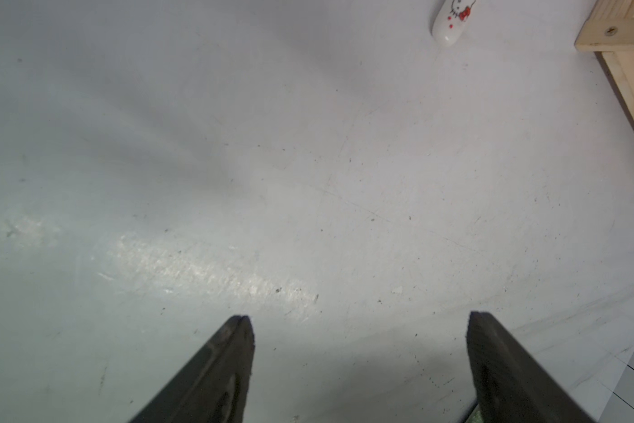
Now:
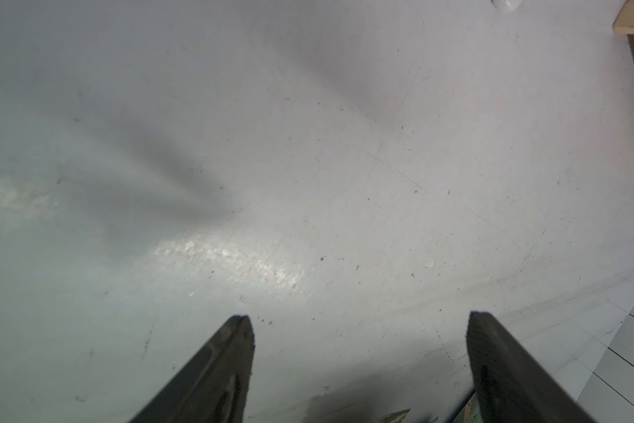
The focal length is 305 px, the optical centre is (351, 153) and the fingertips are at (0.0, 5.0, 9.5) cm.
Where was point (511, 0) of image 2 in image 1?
[449, 34]
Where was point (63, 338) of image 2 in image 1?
[19, 377]
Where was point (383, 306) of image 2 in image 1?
[350, 333]
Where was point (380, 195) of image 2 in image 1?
[333, 226]
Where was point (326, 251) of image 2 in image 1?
[281, 283]
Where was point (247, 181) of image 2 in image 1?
[192, 223]
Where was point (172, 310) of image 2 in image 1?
[125, 347]
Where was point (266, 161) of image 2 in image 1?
[209, 202]
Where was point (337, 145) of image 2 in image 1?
[282, 183]
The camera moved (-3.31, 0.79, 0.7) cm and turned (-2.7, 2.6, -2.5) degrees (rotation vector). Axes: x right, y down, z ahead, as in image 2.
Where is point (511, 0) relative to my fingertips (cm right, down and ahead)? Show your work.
Match in image 1: (449, 34)
Lens distortion: small
Without the rotation = (449, 34) rotated by (2.7, -2.6, 2.5) degrees = (441, 23)
Disparity in x = 441 - 511 = -70 px
Pixels from centre = 441 - 351 = 90 px
Depth = (focal length * move right - pixels from centre * move ahead) / disparity = (305 * (-3.31) - 90 * 0.7) / (-70) = (-1009.55 - 63) / (-70) = -1072.55 / (-70) = 15.3 cm
Right of the camera ≈ 8.0 cm
Down from the camera ≈ -7.2 cm
From the fingertips = (right, down, depth) - fingertips = (8.0, -7.2, 15.3) - (0.0, 5.0, 9.5) = (8.0, -12.2, 5.8) cm
Between the fingers? no
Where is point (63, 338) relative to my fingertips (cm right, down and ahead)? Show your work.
Match in image 1: (19, 377)
Lens distortion: small
Without the rotation = (19, 377) rotated by (2.7, -2.6, 2.5) degrees = (-11, 351)
Disparity in x = -11 - 63 = -74 px
Pixels from centre = -11 - 351 = -362 px
Depth = (focal length * move right - pixels from centre * move ahead) / disparity = (305 * (-3.31) - (-362) * 0.7) / (-74) = (-1009.55 - (-253.4)) / (-74) = -756.15 / (-74) = 10.2 cm
Right of the camera ≈ -9.7 cm
Down from the camera ≈ 5.8 cm
From the fingertips = (right, down, depth) - fingertips = (-9.7, 5.8, 10.2) - (0.0, 5.0, 9.5) = (-9.7, 0.8, 0.7) cm
Between the fingers? no
